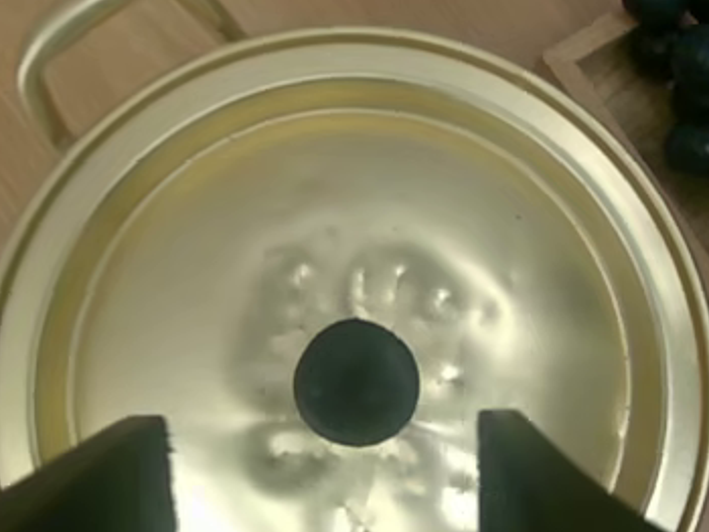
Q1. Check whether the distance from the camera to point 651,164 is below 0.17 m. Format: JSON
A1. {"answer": false}

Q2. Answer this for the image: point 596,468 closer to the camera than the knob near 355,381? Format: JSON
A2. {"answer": false}

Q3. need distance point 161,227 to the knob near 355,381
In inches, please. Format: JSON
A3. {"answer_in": 2.7}

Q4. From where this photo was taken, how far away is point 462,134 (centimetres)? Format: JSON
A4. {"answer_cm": 19.6}

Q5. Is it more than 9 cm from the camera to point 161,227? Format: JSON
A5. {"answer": true}

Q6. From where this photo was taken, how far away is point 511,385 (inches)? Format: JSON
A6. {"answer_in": 7.3}

